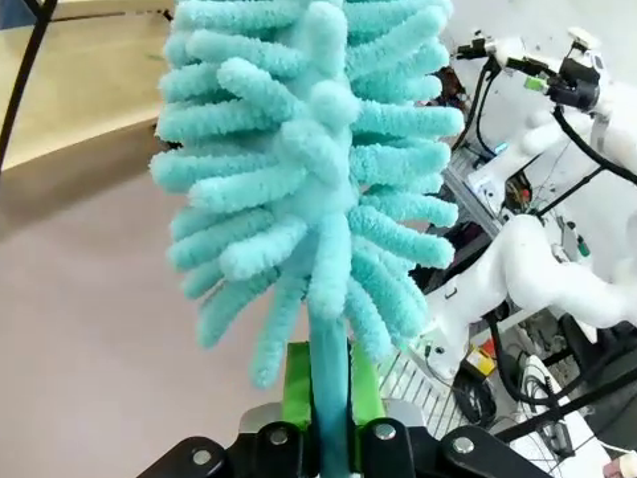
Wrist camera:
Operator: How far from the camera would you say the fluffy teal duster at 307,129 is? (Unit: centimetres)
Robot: ~9.2 centimeters
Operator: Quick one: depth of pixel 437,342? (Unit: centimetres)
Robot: ~109.8 centimeters
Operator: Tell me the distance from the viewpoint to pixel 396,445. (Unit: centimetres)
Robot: ~10.0 centimeters
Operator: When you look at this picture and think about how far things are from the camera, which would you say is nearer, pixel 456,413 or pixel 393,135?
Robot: Pixel 393,135
